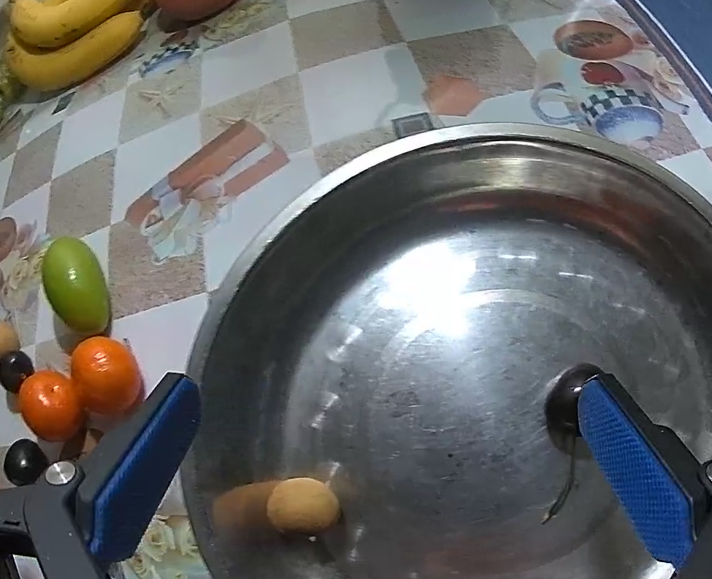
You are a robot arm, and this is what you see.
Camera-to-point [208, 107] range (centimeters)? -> Approximately 25.4 centimetres.
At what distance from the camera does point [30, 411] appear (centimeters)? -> Approximately 17.5 centimetres.
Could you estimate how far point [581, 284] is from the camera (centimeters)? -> Approximately 17.2 centimetres.
